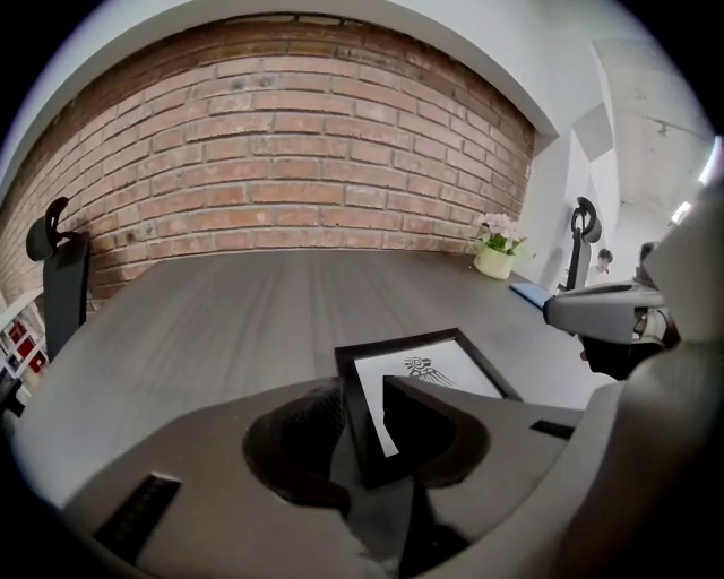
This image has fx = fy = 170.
* **nearer of the point at 397,290 and the point at 301,326:** the point at 301,326
* **depth of the point at 210,273:** 11 inches
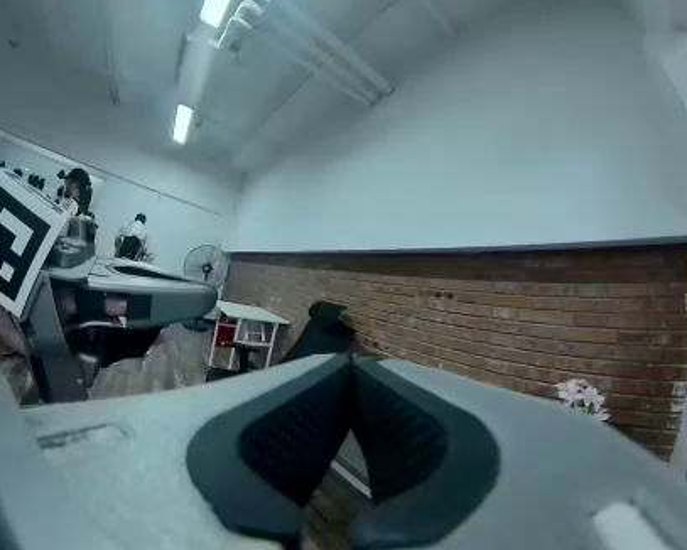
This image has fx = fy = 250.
* **nearer of the point at 488,346 and the point at 272,231:** the point at 488,346
* **depth of the point at 203,289:** 8 inches
